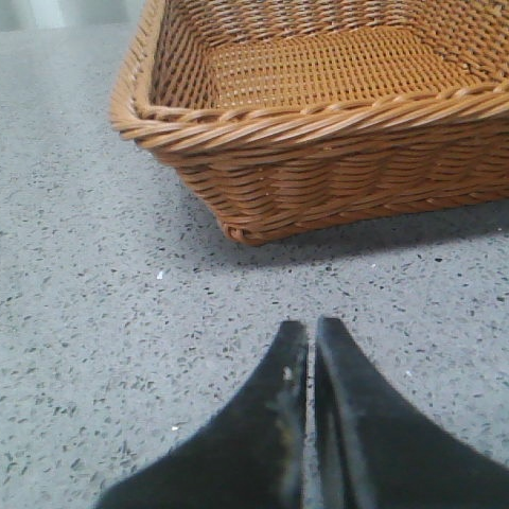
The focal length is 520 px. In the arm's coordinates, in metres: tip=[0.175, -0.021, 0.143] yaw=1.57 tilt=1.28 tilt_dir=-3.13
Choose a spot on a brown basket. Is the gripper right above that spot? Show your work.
Brown basket: pixel (391, 159)
Spot straight below the gripper: (306, 469)
Gap right in the picture: about 0.032 m
Gap up in the picture: about 0.095 m
Picture right, in the arm's axes = (cos(yaw), sin(yaw)) = (cos(1.57), sin(1.57)) = (0.001, 1.000)
Picture up, in the arm's axes = (-sin(yaw), cos(yaw)) = (-1.000, 0.001)
Move = gap right * picture right + gap up * picture up = 0.032 * (0.001, 1.000) + 0.095 * (-1.000, 0.001) = (-0.095, 0.032) m
New position = tip + move = (0.175, -0.021) + (-0.095, 0.032) = (0.080, 0.011) m
Distance to move = sqrt((-0.095)^2 + 0.032^2) = 0.100 m
Lined up (within 0.02 m)? 0.100 >= 0.02, so no
